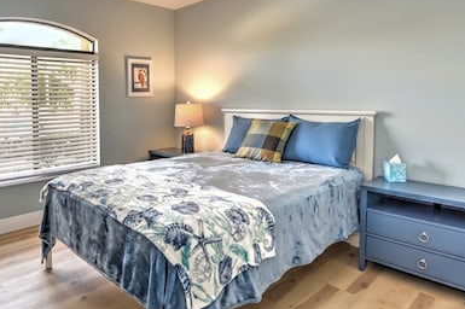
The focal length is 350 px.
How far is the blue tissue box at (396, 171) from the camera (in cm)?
262.5
